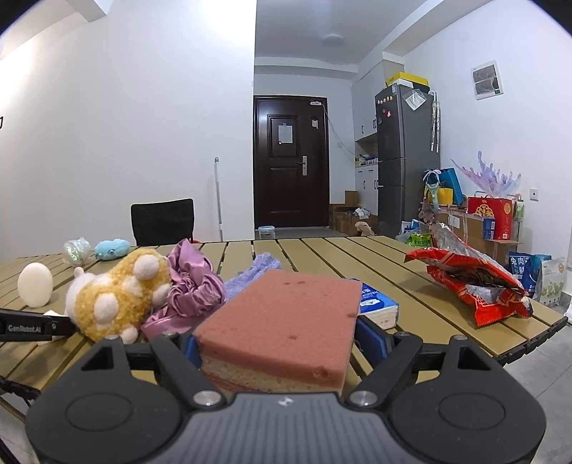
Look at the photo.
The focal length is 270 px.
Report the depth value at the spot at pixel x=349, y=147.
That's 4.012 meters.
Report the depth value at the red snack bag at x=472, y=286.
That's 0.238 meters.
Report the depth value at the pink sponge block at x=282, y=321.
That's 0.112 meters.
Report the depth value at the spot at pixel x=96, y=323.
That's 0.164 meters.
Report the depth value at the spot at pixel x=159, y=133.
That's 1.568 meters.
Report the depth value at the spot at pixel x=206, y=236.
That's 1.792 meters.
